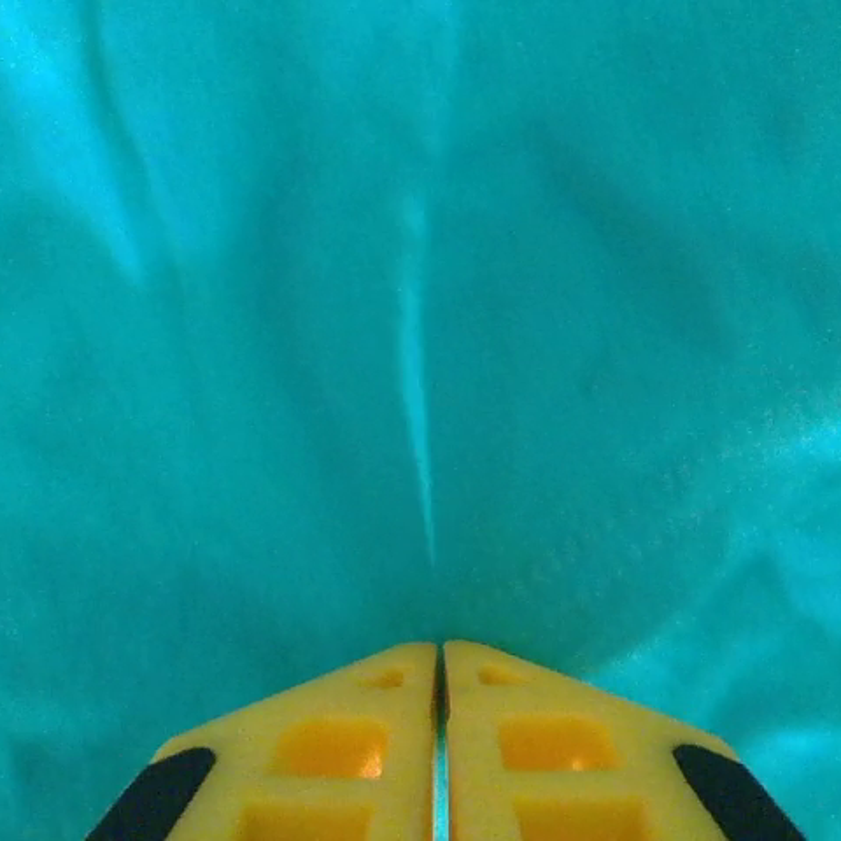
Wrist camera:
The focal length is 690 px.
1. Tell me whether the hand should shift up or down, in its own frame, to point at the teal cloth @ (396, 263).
up
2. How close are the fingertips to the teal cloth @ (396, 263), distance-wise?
around 2.2 inches
